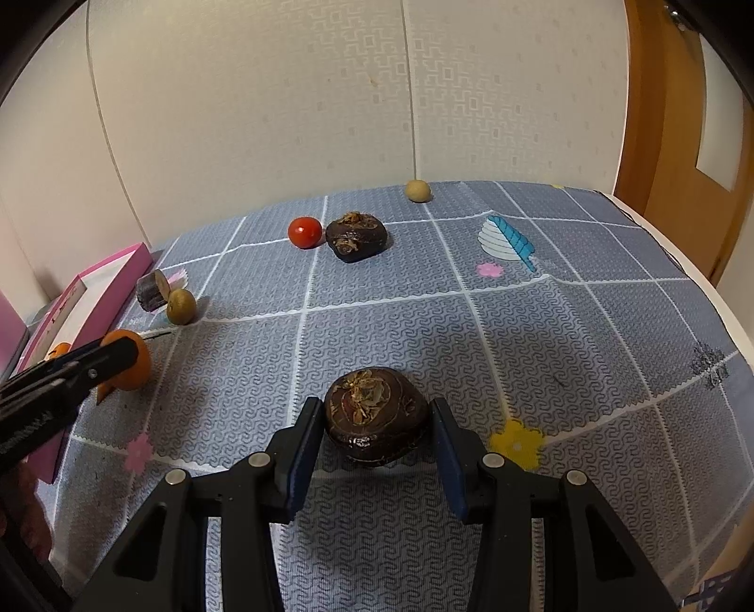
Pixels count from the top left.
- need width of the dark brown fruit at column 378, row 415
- Roughly 38 mm
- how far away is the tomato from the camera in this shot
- Roughly 224 mm
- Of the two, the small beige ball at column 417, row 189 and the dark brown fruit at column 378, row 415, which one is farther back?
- The small beige ball
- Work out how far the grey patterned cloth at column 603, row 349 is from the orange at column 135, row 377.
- Roughly 291 mm
